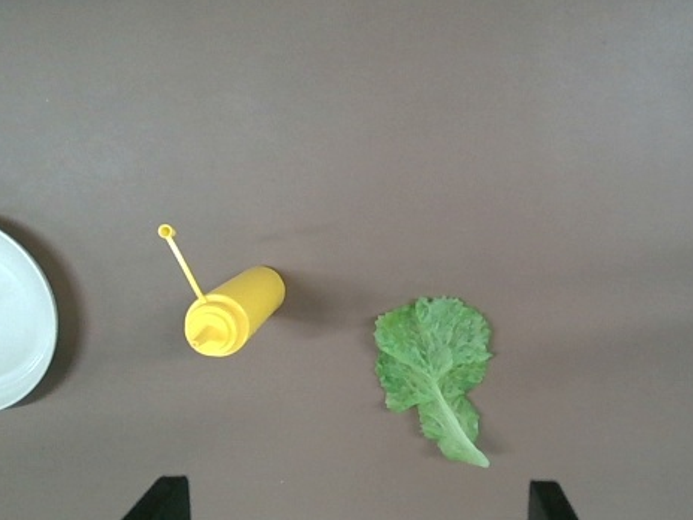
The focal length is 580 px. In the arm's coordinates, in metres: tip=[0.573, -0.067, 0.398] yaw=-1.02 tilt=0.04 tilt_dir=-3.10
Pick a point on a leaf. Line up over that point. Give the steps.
Leaf: at (433, 339)
Where the gripper would land: (394, 284)
Gap right in the picture ≈ 0.037 m
Gap up in the picture ≈ -0.051 m
Picture right, in the arm's axes = (cos(yaw), sin(yaw)) = (cos(-1.02), sin(-1.02)) = (0.523, -0.852)
Picture up, in the arm's axes = (-sin(yaw), cos(yaw)) = (0.852, 0.523)
Move = gap right × picture right + gap up × picture up = 0.037 × (0.523, -0.852) + (-0.051) × (0.852, 0.523) = (-0.024, -0.058) m
Goal = tip + move = (0.573, -0.067) + (-0.024, -0.058) = (0.549, -0.125) m
Length of the move = √((-0.024)² + (-0.058)²) = 0.063 m
Already lined up (within 0.02 m)? 0.063 ≥ 0.02, so no
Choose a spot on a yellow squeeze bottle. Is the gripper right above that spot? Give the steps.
Yellow squeeze bottle: at (227, 314)
Where the gripper would land: (394, 284)
Gap right in the picture ≈ -0.116 m
Gap up in the picture ≈ 0.003 m
Picture right, in the arm's axes = (cos(yaw), sin(yaw)) = (cos(-1.02), sin(-1.02)) = (0.523, -0.852)
Picture up, in the arm's axes = (-sin(yaw), cos(yaw)) = (0.852, 0.523)
Move = gap right × picture right + gap up × picture up = -0.116 × (0.523, -0.852) + 0.003 × (0.852, 0.523) = (-0.058, 0.100) m
Goal = tip + move = (0.573, -0.067) + (-0.058, 0.100) = (0.515, 0.033) m
Length of the move = √((-0.058)² + 0.100²) = 0.116 m
Lined up (within 0.02 m)? 0.116 ≥ 0.02, so no
